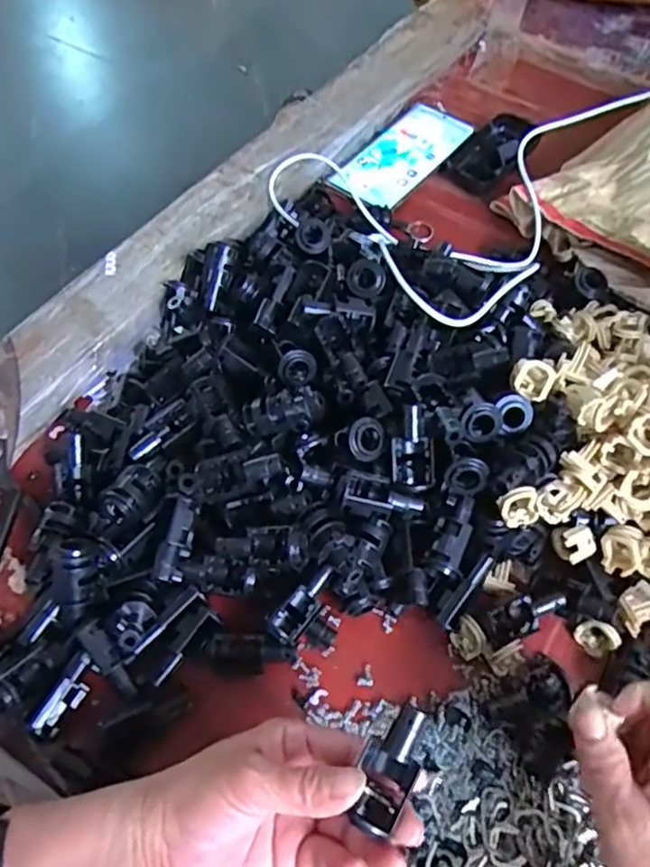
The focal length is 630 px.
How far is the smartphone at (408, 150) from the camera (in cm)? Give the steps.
Edges: (360, 198), (454, 117)
True size across the line of sight ≈ 12.4 cm
Apparent size = √((454 − 360)² + (198 − 117)²) = 124 px
Depth = focal length × true size ÷ apparent size = 630 × 12.4 ÷ 124 = 63.0 cm
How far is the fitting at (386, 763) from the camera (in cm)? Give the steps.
Edges: (413, 705), (363, 831)
True size across the line of sight ≈ 6.0 cm
Apparent size = √((413 − 363)² + (831 − 705)²) = 136 px
Depth = focal length × true size ÷ apparent size = 630 × 6.0 ÷ 136 = 27.8 cm
